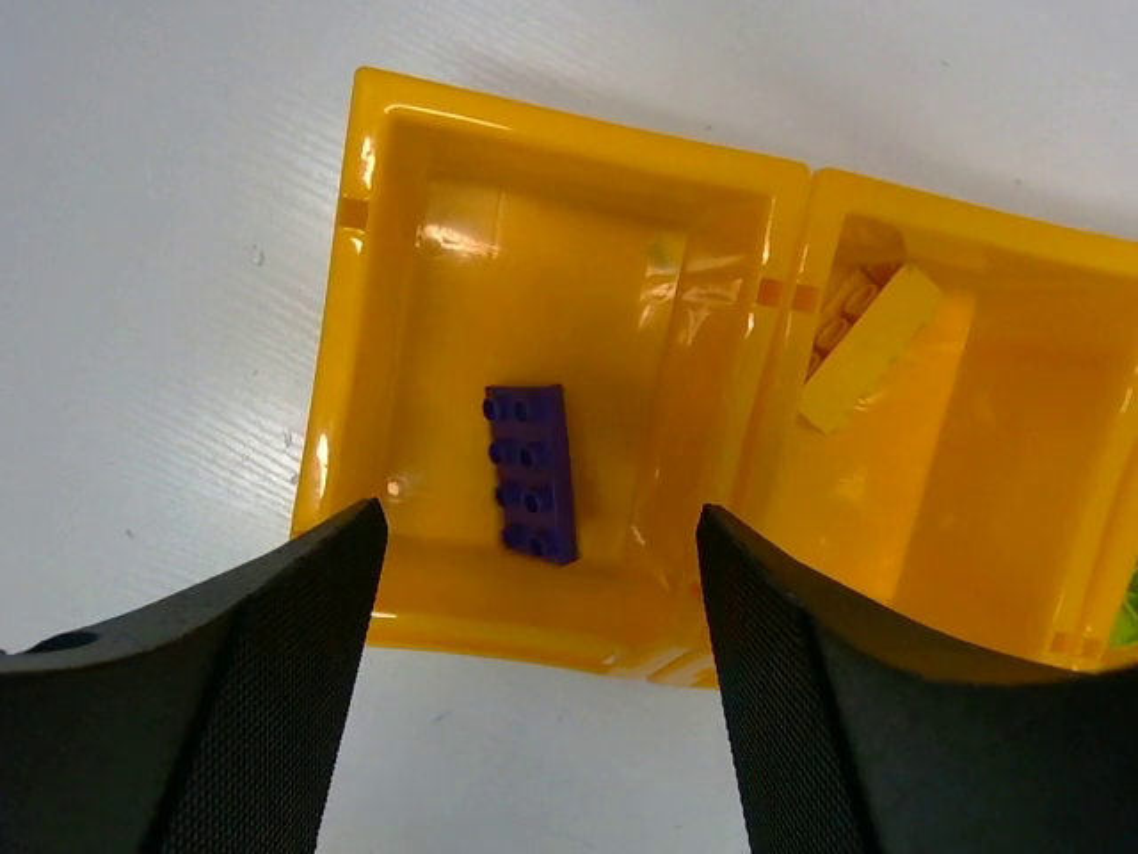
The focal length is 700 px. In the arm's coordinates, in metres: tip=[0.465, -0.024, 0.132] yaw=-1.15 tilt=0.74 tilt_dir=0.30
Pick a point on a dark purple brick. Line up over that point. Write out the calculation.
Dark purple brick: at (532, 472)
Spot straight below the gripper: (521, 438)
Error right in the picture ~ 0.004 m
Error up in the picture ~ -0.011 m
Picture right, in the arm's axes = (cos(yaw), sin(yaw)) = (cos(-1.15), sin(-1.15)) = (0.408, -0.913)
Picture up, in the arm's axes = (-sin(yaw), cos(yaw)) = (0.913, 0.408)
Move = error right * picture right + error up * picture up = 0.004 * (0.408, -0.913) + (-0.011) * (0.913, 0.408) = (-0.008, -0.008) m
Target = tip + move = (0.465, -0.024) + (-0.008, -0.008) = (0.457, -0.032) m
Distance to move = sqrt((-0.008)**2 + (-0.008)**2) = 0.011 m
Lined up to begin with (within 0.02 m)? 0.011 < 0.02, so yes
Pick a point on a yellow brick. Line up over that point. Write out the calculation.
Yellow brick: at (870, 347)
Spot straight below the gripper: (521, 438)
Error right in the picture ~ 0.119 m
Error up in the picture ~ 0.033 m
Picture right, in the arm's axes = (cos(yaw), sin(yaw)) = (cos(-1.15), sin(-1.15)) = (0.408, -0.913)
Picture up, in the arm's axes = (-sin(yaw), cos(yaw)) = (0.913, 0.408)
Move = error right * picture right + error up * picture up = 0.119 * (0.408, -0.913) + 0.033 * (0.913, 0.408) = (0.079, -0.095) m
Target = tip + move = (0.465, -0.024) + (0.079, -0.095) = (0.544, -0.119) m
Distance to move = sqrt(0.079**2 + (-0.095)**2) = 0.124 m
Lined up to begin with (within 0.02 m)? 0.124 >= 0.02, so no
